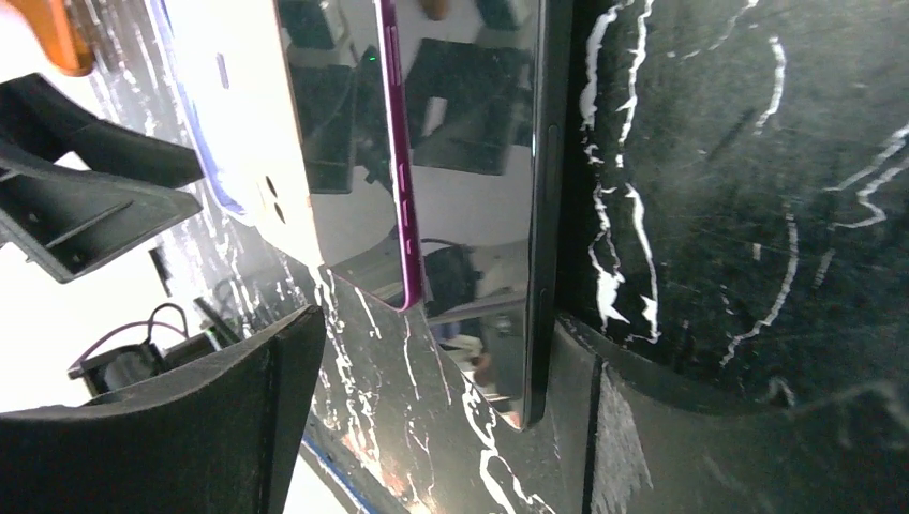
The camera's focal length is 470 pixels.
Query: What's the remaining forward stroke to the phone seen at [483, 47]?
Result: 3.5cm
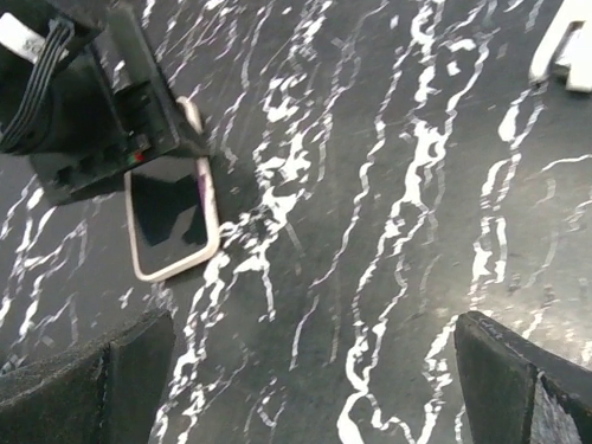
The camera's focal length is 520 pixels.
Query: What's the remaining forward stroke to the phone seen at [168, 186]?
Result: 23.3cm
